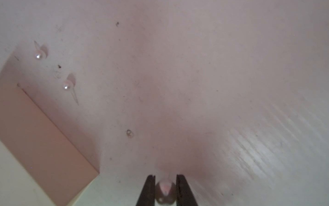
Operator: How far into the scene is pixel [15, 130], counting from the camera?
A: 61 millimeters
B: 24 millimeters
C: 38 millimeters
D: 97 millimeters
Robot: D
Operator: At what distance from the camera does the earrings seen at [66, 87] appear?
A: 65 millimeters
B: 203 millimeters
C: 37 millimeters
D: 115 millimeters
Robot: D
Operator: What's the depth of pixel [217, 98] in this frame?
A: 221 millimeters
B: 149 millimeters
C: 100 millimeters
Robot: C
